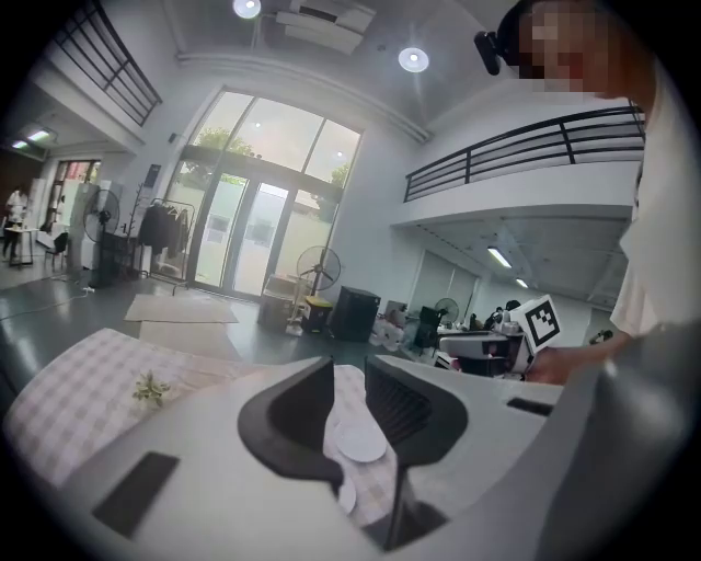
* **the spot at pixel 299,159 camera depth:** 9.4 feet
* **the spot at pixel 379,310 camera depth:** 11.8 feet
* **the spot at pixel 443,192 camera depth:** 7.3 feet
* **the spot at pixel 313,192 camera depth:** 10.2 feet
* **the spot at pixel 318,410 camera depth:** 0.3 feet
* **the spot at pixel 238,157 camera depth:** 7.9 feet
